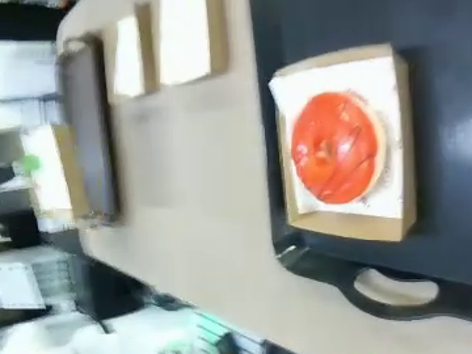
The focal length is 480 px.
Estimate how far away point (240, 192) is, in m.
0.569
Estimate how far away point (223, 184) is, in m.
0.596
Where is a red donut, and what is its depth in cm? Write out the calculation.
Position in the image: (338, 148)
Edge pixels: (334, 92), (334, 203)
Apparent size = 203 - 92 = 111 px
True size ~ 9.3 cm
Depth = focal length * true size / apparent size = 480 * 9.3 / 111 = 40.2 cm
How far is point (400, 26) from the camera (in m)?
0.326
